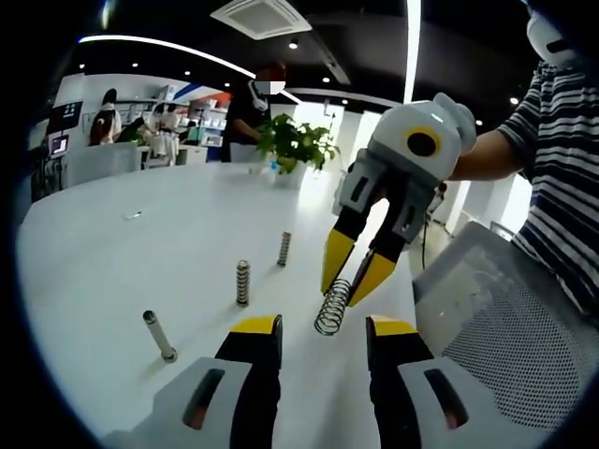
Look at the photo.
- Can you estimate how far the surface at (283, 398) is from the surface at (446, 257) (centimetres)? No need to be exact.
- 34 centimeters.
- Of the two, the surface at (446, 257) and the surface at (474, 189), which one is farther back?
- The surface at (474, 189).
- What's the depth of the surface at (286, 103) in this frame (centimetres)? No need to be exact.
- 445 centimeters.
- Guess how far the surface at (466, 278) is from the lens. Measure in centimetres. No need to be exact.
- 25 centimeters.
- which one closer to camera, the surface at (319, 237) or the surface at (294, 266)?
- The surface at (294, 266).
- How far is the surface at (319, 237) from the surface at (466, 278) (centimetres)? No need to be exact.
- 32 centimeters.
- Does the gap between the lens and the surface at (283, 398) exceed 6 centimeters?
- Yes.
